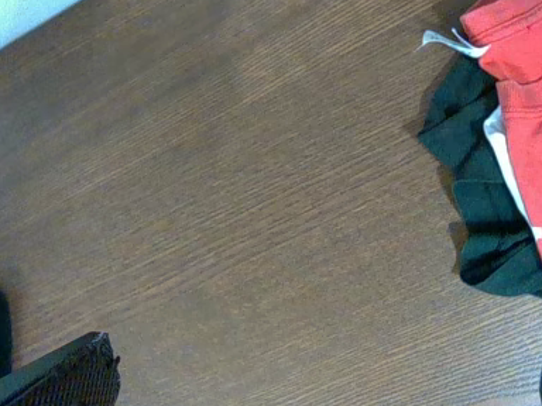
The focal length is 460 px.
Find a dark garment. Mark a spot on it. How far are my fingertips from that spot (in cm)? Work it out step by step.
Where the fingertips would meet: pixel (328, 360), depth ~ 9.5 cm
Dark garment: pixel (500, 265), depth ~ 28.7 cm
Ahead = object depth - fingertip depth = 28.7 - 9.5 = 19.2 cm
Right of the fingertips ~ 10.8 cm
Down from the fingertips ~ 1.1 cm
Total distance = sqrt(ahead**2 + right**2 + down**2) = sqrt(19.2**2 + 10.8**2 + 1.1**2) = 22.1 cm
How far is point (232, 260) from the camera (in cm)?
33.3
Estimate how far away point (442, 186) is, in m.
0.309
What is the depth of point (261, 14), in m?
0.343
